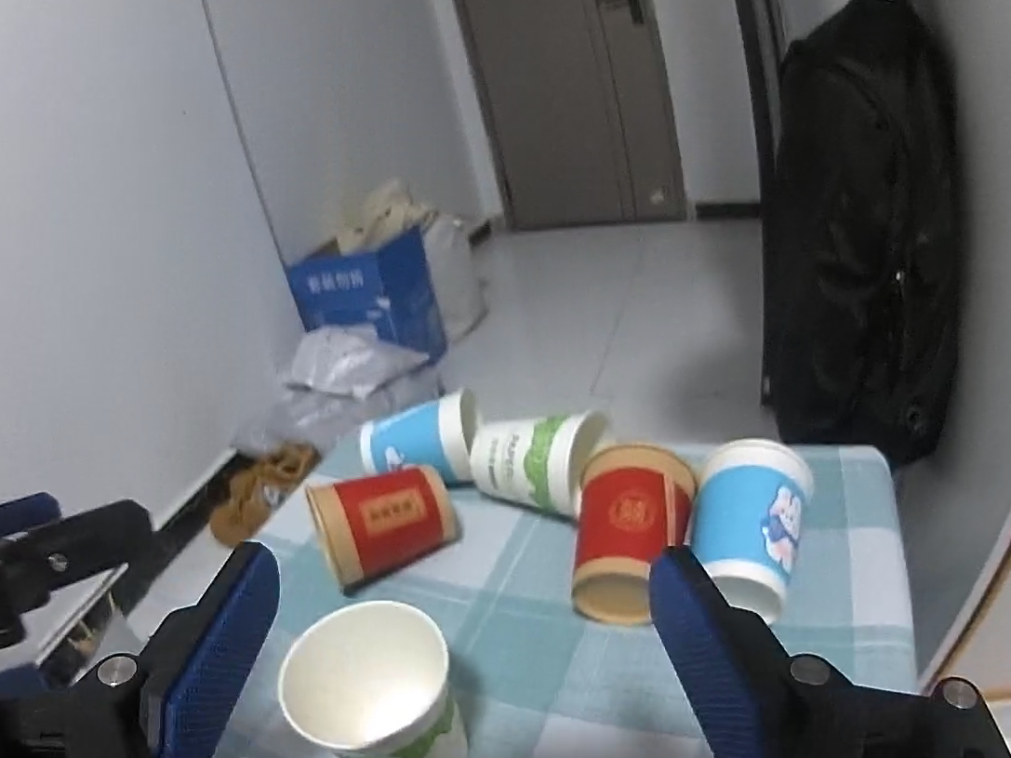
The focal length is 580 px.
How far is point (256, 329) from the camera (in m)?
1.307
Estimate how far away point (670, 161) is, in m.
2.149
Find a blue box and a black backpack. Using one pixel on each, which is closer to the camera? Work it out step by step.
Blue box: at (382, 289), depth ≈ 131.9 cm
Black backpack: at (862, 226), depth ≈ 33.0 cm
Comparison: 33.0 < 131.9
Answer: black backpack
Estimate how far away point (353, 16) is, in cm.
159.4
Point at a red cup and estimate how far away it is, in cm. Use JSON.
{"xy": [635, 490], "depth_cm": 28.3}
